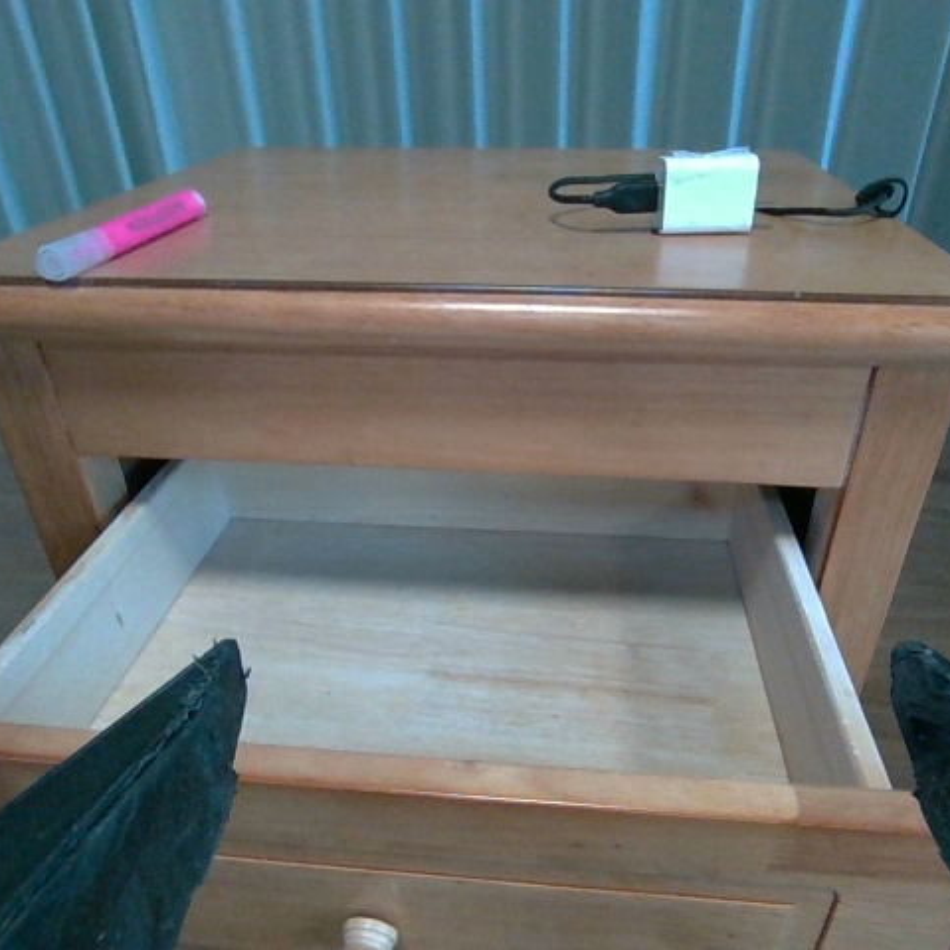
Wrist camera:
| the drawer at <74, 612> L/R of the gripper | Left. |
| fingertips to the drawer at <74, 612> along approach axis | 0.208 meters. |
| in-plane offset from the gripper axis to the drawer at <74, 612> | 0.202 meters left and 0.163 meters down. |
